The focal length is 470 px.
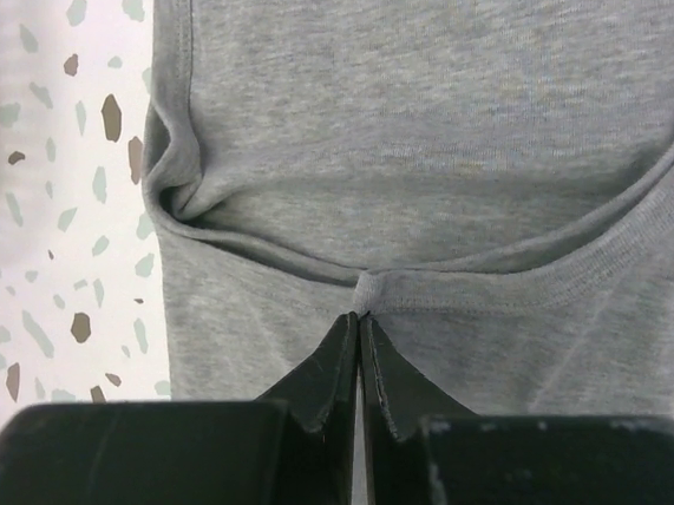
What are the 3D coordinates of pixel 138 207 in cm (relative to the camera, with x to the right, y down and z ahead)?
(-9.2, -2.1, 22.1)

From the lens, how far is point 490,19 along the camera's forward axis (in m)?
0.144

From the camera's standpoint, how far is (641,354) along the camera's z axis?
13.6 cm

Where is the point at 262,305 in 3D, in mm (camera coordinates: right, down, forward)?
(-30, 21, 189)

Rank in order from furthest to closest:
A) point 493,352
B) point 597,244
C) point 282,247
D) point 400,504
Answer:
point 282,247 > point 493,352 > point 597,244 > point 400,504

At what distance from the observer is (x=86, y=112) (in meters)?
0.226

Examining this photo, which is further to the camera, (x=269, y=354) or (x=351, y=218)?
(x=269, y=354)

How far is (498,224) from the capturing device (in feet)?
0.488

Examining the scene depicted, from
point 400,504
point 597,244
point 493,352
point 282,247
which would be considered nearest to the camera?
point 400,504

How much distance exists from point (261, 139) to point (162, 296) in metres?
0.094

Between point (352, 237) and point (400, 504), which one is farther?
point (352, 237)

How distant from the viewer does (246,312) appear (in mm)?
195

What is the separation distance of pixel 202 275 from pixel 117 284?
63mm

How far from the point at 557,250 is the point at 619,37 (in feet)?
0.207

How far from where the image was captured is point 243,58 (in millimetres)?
182

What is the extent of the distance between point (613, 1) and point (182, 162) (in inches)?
5.85

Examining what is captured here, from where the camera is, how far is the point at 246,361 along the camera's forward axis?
0.657 ft

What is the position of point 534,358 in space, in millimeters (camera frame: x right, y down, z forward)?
(65, 35, 148)

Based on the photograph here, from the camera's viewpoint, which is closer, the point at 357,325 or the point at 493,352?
the point at 357,325

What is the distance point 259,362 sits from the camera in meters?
0.197

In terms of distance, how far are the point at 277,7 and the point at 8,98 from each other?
0.539 ft

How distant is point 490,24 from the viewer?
0.474 feet

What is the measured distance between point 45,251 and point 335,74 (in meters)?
0.190
